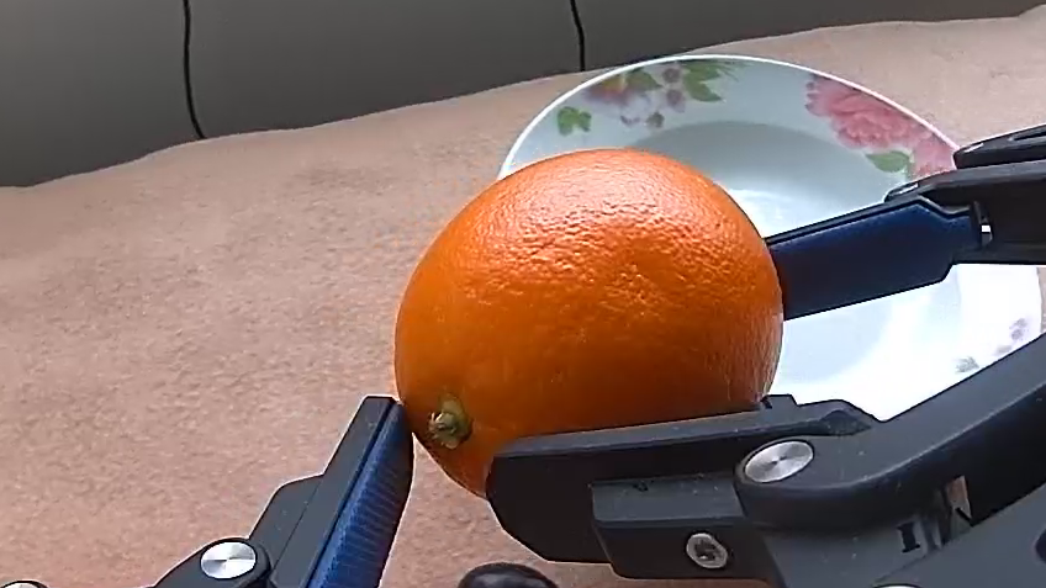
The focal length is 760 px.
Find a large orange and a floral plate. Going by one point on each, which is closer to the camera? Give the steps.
Large orange: at (597, 289), depth ≈ 10.6 cm
Floral plate: at (803, 144), depth ≈ 28.3 cm
Depths: 10.6 < 28.3
Closer to the camera: large orange
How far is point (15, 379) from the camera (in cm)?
19.7
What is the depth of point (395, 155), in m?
0.29
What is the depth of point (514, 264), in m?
0.11
